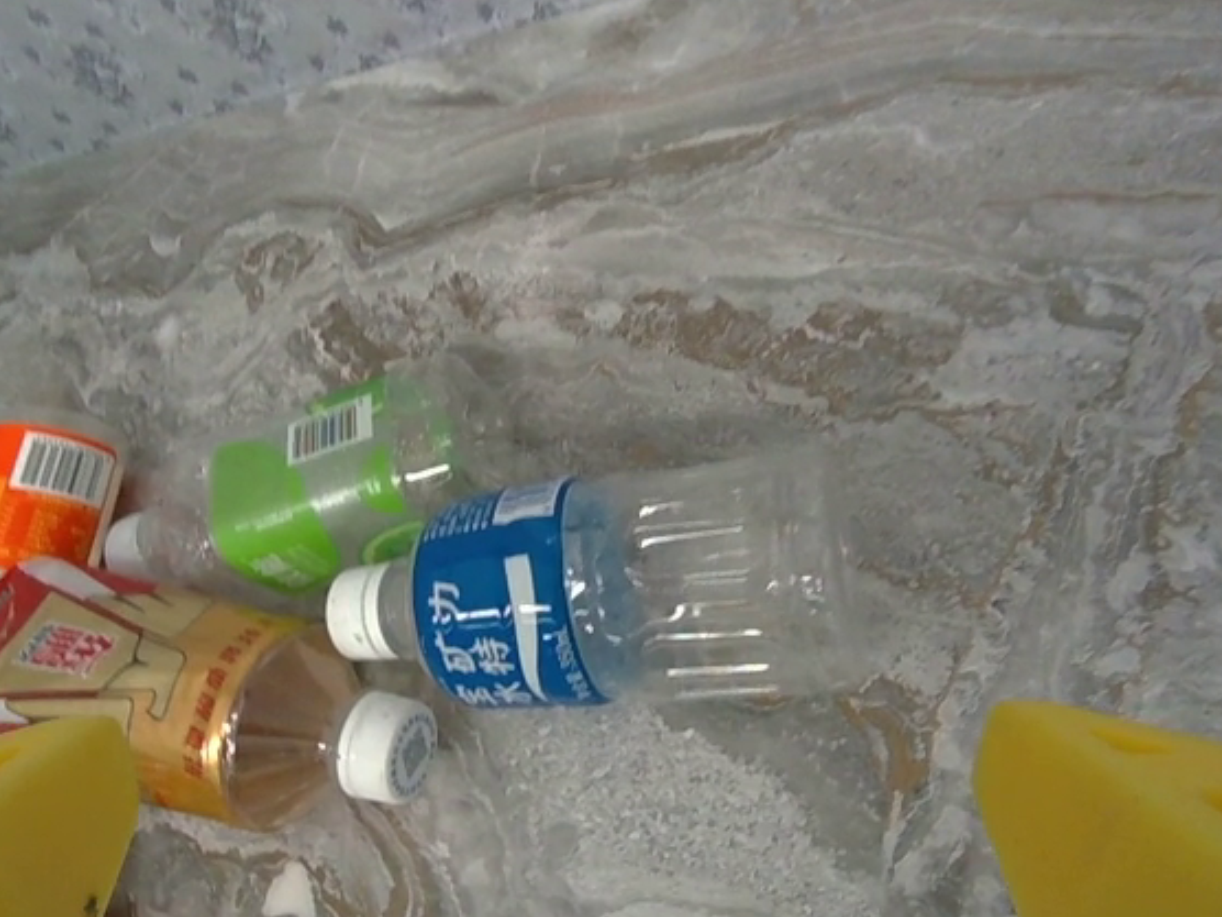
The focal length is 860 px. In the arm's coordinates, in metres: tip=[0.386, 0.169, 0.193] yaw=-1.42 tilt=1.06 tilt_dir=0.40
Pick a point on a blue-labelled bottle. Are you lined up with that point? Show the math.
Blue-labelled bottle: at (587, 590)
Spot straight below the gripper: (813, 872)
Gap right in the image ≈ -0.037 m
Gap up in the image ≈ 0.063 m
Image right, in the arm's axes = (cos(yaw), sin(yaw)) = (cos(-1.42), sin(-1.42)) = (0.150, -0.989)
Image up, in the arm's axes = (-sin(yaw), cos(yaw)) = (0.989, 0.150)
Move = gap right * image right + gap up * image up = -0.037 * (0.150, -0.989) + 0.063 * (0.989, 0.150) = (0.057, 0.046) m
New position = tip + move = (0.386, 0.169) + (0.057, 0.046) = (0.443, 0.215) m
Distance to move = sqrt(0.057^2 + 0.046^2) = 0.073 m
Lined up (within 0.02 m)? 0.073 >= 0.02, so no
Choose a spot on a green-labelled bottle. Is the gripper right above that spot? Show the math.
Green-labelled bottle: at (313, 480)
Spot straight below the gripper: (813, 872)
Gap right in the image ≈ -0.131 m
Gap up in the image ≈ 0.117 m
Image right, in the arm's axes = (cos(yaw), sin(yaw)) = (cos(-1.42), sin(-1.42)) = (0.150, -0.989)
Image up, in the arm's axes = (-sin(yaw), cos(yaw)) = (0.989, 0.150)
Move = gap right * image right + gap up * image up = -0.131 * (0.150, -0.989) + 0.117 * (0.989, 0.150) = (0.096, 0.147) m
New position = tip + move = (0.386, 0.169) + (0.096, 0.147) = (0.482, 0.316) m
Distance to move = sqrt(0.096^2 + 0.147^2) = 0.176 m
Lined up (within 0.02 m)? 0.176 >= 0.02, so no
